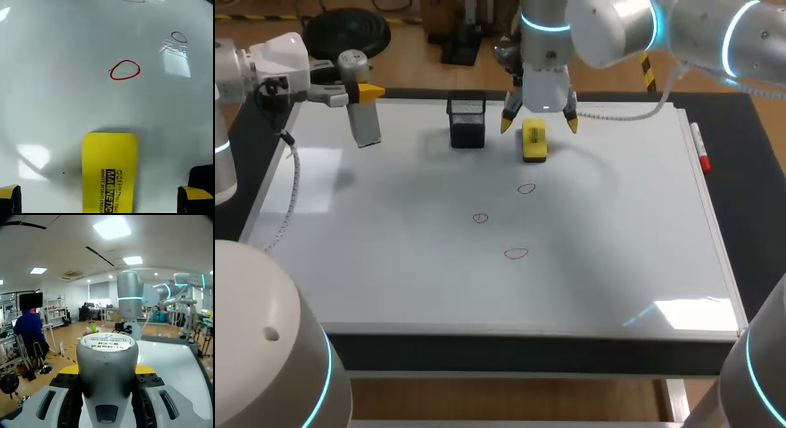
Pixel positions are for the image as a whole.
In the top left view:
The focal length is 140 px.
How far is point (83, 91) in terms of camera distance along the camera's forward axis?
0.151 meters

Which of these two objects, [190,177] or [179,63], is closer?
[190,177]

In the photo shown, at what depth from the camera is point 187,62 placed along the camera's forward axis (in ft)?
0.563

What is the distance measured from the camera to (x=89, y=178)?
4.24 inches

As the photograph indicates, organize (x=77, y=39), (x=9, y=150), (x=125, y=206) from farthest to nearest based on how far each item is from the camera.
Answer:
(x=77, y=39)
(x=9, y=150)
(x=125, y=206)

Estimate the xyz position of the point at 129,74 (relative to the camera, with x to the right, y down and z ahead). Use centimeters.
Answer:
(2.7, -3.8, 15.9)

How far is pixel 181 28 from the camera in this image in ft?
0.614

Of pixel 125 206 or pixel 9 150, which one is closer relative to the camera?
pixel 125 206

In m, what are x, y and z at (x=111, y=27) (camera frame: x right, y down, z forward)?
(0.008, -0.111, 0.173)

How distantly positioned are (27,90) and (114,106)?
105 mm

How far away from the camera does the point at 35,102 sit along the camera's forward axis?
145 millimetres

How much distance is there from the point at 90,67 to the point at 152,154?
0.396 feet

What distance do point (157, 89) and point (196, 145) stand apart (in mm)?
88

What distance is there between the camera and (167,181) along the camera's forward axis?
0.136 m

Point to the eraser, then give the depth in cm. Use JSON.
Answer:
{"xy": [110, 181], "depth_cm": 10.8}

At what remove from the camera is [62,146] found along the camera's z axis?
0.450 ft

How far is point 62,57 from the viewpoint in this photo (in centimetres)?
15.8

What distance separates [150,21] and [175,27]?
0.047 meters
